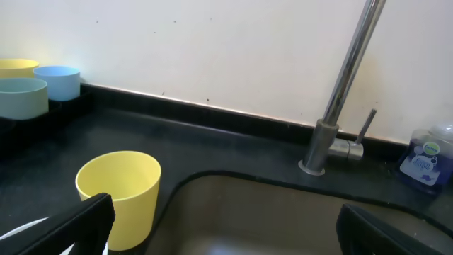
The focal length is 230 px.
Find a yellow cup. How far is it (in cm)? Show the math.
Location: (121, 188)
Opposite edges: (105, 153), (149, 234)
Apparent size = √((149 - 105)² + (234 - 153)²) = 92 px
Actual size ≈ 9.8 cm
Depth = focal length · actual size / apparent size = 230 · 9.8 / 92 = 24.5 cm
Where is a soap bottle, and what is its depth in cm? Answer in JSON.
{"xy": [428, 156], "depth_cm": 40.4}
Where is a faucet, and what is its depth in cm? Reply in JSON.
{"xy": [347, 84], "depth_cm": 35.5}
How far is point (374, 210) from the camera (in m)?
0.38
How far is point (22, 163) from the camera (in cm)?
33.2
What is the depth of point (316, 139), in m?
0.40
